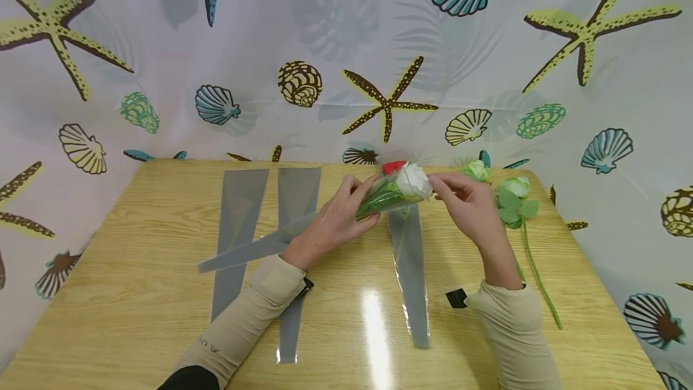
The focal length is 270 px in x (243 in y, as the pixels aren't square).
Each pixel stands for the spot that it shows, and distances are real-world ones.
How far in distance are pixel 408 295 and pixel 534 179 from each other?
486mm

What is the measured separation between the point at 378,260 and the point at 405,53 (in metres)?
0.419

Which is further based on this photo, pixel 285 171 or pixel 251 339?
pixel 285 171

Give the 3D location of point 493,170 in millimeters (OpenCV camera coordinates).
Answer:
(388, -71, 708)

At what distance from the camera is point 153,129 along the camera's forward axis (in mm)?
590

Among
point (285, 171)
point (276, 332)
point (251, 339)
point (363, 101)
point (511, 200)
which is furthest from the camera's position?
point (285, 171)

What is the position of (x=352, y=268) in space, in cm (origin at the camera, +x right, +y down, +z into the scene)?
(1.4, 15.8, 52.0)

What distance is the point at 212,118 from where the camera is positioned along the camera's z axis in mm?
563

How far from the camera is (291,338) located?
17.39 inches

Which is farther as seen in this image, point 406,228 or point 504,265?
point 406,228

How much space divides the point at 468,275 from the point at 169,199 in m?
0.648

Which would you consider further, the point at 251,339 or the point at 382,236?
the point at 382,236

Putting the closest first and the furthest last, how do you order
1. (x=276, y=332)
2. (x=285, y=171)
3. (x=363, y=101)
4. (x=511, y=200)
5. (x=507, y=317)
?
(x=507, y=317)
(x=276, y=332)
(x=363, y=101)
(x=511, y=200)
(x=285, y=171)

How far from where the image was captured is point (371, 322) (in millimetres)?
458

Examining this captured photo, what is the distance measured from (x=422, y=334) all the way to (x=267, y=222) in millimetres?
373

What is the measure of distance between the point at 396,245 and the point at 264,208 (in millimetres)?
296

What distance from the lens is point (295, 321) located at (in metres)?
0.458

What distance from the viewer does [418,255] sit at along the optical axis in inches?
20.61

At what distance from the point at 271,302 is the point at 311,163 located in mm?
387

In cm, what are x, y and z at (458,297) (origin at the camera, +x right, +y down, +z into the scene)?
(16.5, 16.5, 39.3)

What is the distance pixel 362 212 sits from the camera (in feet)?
1.601

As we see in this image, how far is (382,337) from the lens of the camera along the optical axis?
44.2 centimetres

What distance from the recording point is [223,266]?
51.2cm
